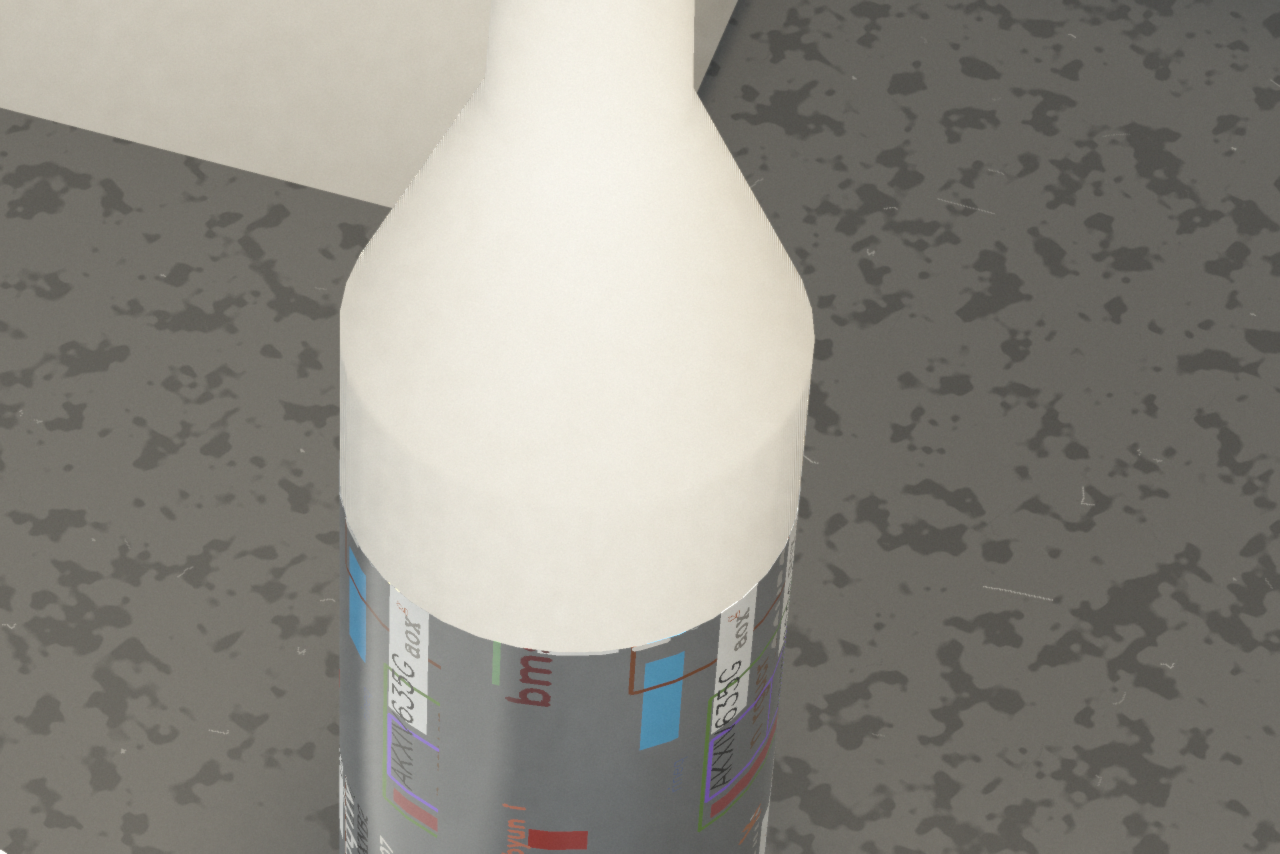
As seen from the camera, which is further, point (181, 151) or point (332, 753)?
point (181, 151)

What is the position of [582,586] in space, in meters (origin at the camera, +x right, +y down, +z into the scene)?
(-0.009, 0.025, 0.833)

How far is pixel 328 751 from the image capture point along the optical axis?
1020 millimetres

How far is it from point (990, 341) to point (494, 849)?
25.2 centimetres

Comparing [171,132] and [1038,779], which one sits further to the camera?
[171,132]

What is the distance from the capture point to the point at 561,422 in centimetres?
81.2

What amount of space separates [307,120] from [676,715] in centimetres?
27.8

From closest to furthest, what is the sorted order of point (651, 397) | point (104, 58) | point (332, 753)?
point (651, 397)
point (332, 753)
point (104, 58)

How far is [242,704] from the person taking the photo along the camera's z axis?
1.027 metres

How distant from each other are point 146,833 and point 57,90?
19.3 cm

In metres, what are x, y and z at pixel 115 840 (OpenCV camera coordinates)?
(-0.100, 0.079, 1.004)

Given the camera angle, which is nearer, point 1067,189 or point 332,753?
point 332,753

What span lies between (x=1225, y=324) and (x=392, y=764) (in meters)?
0.285

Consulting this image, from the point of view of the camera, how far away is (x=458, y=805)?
881 millimetres

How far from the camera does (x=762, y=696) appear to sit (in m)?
0.885

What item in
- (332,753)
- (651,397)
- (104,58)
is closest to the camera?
(651,397)

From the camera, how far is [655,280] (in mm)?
805

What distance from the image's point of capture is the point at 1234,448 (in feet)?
3.553

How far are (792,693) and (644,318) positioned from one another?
240mm

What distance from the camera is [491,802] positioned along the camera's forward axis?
0.877 metres

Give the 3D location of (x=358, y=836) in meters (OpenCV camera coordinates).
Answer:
(-0.049, 0.071, 0.915)

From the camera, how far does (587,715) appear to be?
0.857 metres

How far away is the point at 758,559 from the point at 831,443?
229mm
